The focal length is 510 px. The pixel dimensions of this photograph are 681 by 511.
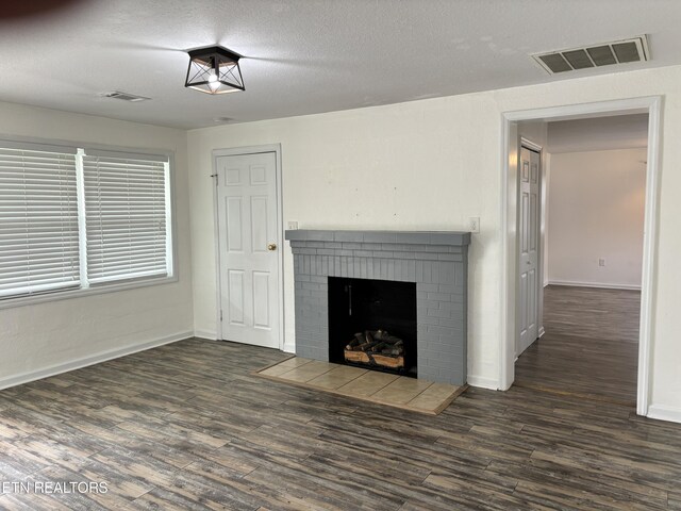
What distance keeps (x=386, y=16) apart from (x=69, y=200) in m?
3.47

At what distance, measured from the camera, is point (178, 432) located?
3.27 metres

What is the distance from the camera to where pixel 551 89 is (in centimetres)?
357

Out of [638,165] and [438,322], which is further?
[638,165]

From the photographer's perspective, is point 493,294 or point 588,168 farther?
point 588,168

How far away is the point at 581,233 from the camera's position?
357 inches

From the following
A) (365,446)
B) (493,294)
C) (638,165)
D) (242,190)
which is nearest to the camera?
(365,446)

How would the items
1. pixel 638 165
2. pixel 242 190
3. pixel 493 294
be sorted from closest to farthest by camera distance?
pixel 493 294
pixel 242 190
pixel 638 165

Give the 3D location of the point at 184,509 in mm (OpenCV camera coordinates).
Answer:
(-739, 1203, 2430)

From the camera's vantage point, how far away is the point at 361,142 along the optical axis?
14.6 ft

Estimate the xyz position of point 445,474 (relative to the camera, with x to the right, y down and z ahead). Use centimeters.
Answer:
(56, 116, 271)

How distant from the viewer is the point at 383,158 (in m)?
4.36

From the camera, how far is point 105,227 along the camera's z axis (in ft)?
15.9

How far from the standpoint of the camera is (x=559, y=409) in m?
3.56

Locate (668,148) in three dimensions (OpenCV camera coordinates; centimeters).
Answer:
(209, -68, 326)

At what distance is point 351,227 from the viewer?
4590 millimetres

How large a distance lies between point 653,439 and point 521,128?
2.66 m

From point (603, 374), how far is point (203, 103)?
3.98 meters

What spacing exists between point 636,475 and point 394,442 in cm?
129

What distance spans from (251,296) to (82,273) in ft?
5.21

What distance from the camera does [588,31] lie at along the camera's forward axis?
254 centimetres

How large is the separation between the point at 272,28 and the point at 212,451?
92.3 inches

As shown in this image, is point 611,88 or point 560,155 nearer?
point 611,88
